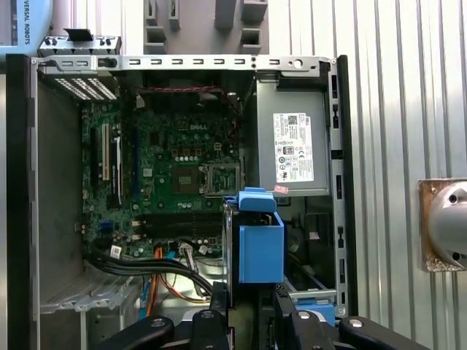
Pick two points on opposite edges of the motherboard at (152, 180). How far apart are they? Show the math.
Actual size ≈ 24.4 cm
Edges: (83, 180), (242, 181)
Size in pixels = sqrt((242 - 83)^2 + (181 - 180)^2) = 159 px
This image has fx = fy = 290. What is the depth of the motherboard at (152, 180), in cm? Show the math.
Depth = focal length * actual size / size in pixels = 290 * 24.4 / 159 = 44.5 cm
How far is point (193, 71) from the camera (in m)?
0.306
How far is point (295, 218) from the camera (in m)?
0.472
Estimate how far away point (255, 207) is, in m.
0.135
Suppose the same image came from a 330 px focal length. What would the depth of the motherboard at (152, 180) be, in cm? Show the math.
Depth = focal length * actual size / size in pixels = 330 * 24.4 / 159 = 50.6 cm
